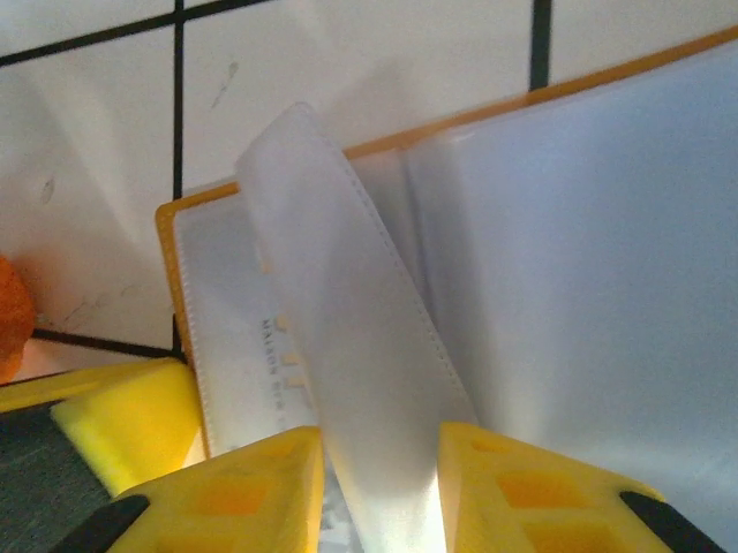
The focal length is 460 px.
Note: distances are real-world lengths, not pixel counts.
Measure the point at (102, 98) to the point at (288, 16), straight line.
Answer: 0.073 m
Give the depth of the point at (650, 294) relative to the camera.
Answer: 0.081 m
camera to the point at (341, 280) distance pls
Answer: 0.100 m
